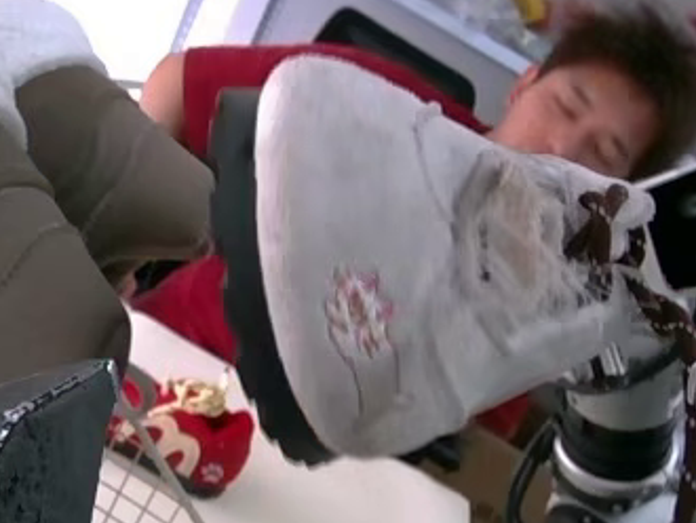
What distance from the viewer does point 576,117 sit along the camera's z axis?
0.881 metres

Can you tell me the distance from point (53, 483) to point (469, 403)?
0.107m

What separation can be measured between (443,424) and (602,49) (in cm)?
79.8

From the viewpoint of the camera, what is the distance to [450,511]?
2.641 feet

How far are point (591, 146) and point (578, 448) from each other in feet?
1.864

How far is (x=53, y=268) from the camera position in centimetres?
17.0

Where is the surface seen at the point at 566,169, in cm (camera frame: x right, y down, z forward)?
(5.3, -2.2, 20.6)

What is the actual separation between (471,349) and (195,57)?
755 mm

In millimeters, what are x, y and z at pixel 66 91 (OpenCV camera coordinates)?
(-83, -50, 247)

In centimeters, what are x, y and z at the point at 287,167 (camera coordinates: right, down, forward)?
(-1.0, -1.6, 14.5)

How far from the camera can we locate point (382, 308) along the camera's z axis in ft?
0.514

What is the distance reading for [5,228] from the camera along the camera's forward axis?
165 millimetres

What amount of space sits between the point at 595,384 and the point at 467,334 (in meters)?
0.164

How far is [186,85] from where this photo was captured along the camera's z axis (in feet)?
2.794

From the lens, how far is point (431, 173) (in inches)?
6.68

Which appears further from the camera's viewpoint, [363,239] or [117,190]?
[117,190]

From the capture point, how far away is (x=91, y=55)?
268 millimetres

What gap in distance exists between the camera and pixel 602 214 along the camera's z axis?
20.8 cm

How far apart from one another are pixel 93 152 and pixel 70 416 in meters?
0.170
